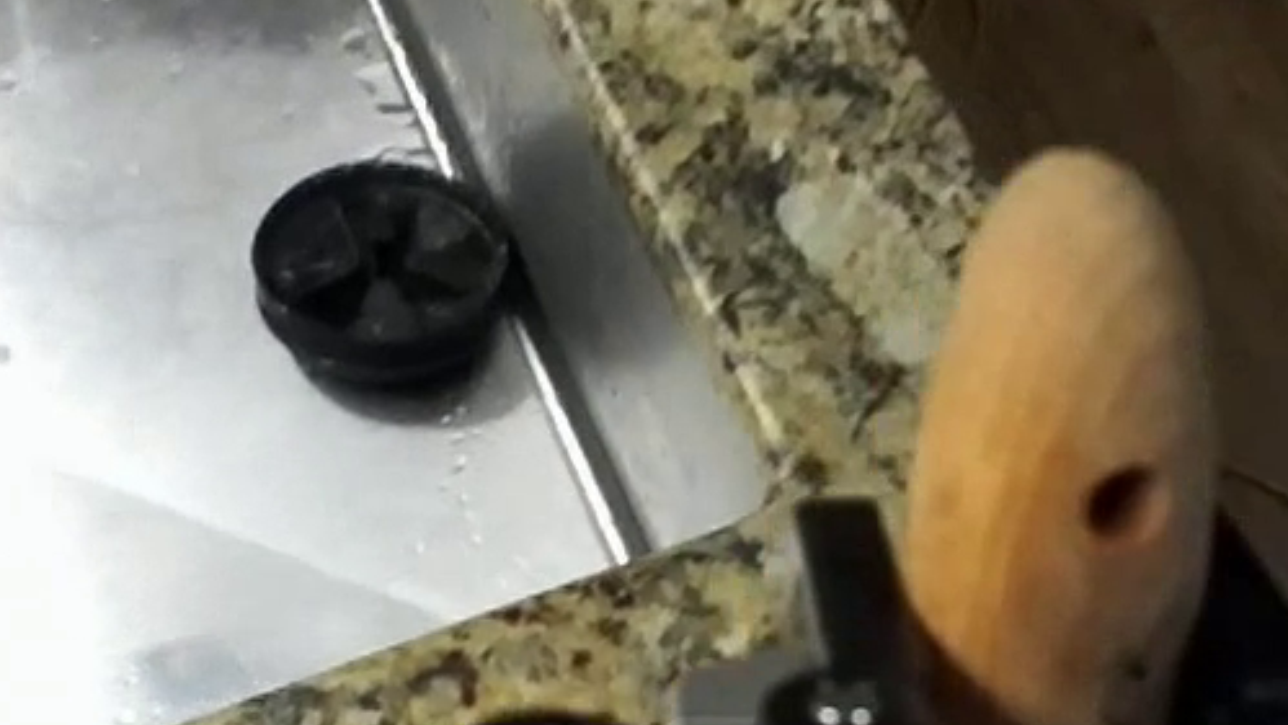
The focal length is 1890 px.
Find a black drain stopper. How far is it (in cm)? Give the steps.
Pixel: (378, 251)
Edges: (256, 276), (509, 276)
Size in the image = 509 - 256 = 253 px
True size ≈ 8.3 cm
Distance from the camera = focal length * true size / size in the image = 1890 * 8.3 / 253 = 62.0 cm
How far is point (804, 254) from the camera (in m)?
0.488
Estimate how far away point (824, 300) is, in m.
0.482
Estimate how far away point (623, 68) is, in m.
0.509
